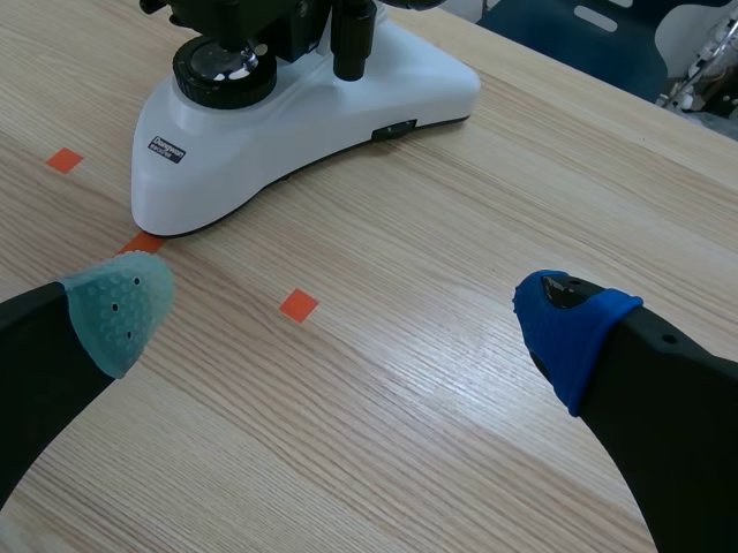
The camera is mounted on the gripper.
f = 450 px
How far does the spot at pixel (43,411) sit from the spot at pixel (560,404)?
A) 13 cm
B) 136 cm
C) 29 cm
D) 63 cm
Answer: C
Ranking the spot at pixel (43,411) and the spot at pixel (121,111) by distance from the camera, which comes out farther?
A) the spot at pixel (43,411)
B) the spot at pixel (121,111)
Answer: B
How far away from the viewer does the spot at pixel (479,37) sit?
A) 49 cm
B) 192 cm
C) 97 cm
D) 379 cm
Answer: A
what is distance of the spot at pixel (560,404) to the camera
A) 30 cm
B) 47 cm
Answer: A
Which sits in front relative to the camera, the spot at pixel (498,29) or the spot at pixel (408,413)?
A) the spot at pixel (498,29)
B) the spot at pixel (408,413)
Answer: B
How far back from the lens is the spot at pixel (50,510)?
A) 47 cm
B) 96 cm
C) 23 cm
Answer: C
